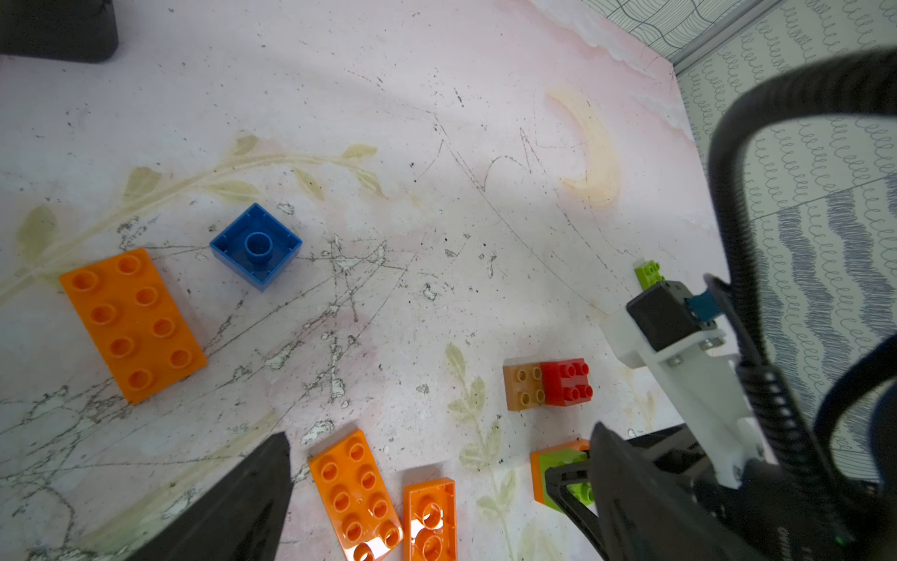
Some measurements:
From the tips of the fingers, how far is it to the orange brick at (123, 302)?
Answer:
16.2 cm
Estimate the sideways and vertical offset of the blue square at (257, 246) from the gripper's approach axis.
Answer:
left 10.3 cm, up 2.1 cm
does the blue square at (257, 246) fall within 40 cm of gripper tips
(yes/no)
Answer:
yes
